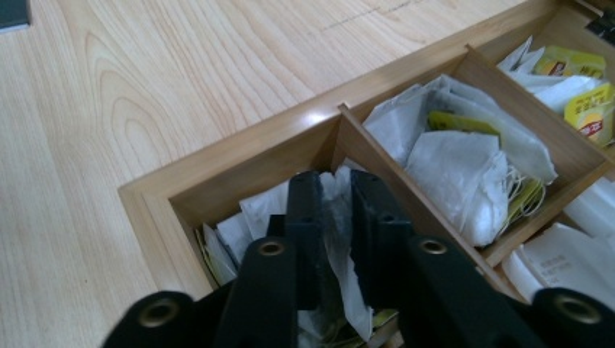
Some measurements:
Is the separation between point column 578, row 238 and the camera under 0.2 metres? Return a boolean. Answer: True
Is the separation between point column 327, row 273 and the camera under 0.05 metres? Return a boolean. Answer: False
Is the separation between the white tea bag at column 338, row 239 and the camera under 0.06 metres? Return a boolean. Answer: False
Is the separation between point column 337, row 125 and the camera under 0.3 metres? Return a boolean. Answer: True
